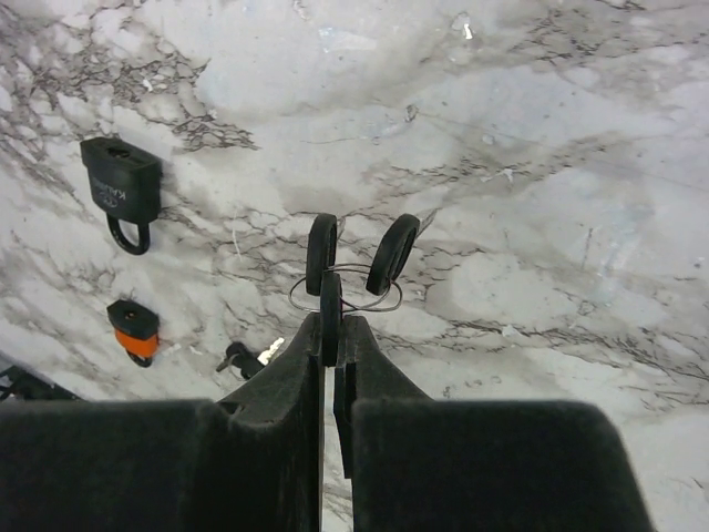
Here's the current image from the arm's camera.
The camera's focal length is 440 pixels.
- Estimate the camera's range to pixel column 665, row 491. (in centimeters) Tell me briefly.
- The camera is 25.2 cm from pixel column 665, row 491.
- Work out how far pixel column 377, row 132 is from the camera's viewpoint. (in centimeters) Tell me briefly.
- Around 23.5 cm.
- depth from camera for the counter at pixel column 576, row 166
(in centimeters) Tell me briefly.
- About 20.1 cm.
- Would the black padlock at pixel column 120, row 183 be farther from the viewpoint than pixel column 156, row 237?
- No.
